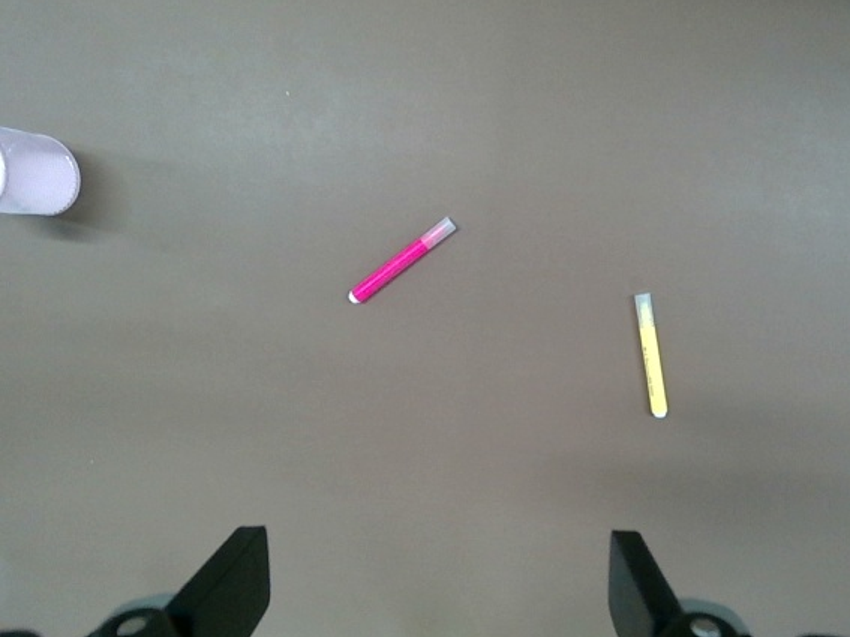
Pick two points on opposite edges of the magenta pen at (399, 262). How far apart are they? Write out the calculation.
Physical size ~ 13.4 cm
Edges: (351, 300), (452, 222)
Size in the image = sqrt((452 - 351)**2 + (300 - 222)**2) = 128 px
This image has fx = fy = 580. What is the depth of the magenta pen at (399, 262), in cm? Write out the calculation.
Depth = focal length * physical size / size in the image = 580 * 13.4 / 128 = 60.7 cm
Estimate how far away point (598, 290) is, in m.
0.606
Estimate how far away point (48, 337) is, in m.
0.646
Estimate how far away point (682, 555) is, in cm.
65.3
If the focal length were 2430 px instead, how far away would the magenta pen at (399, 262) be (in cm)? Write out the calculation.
Depth = focal length * physical size / size in the image = 2430 * 13.4 / 128 = 254.4 cm
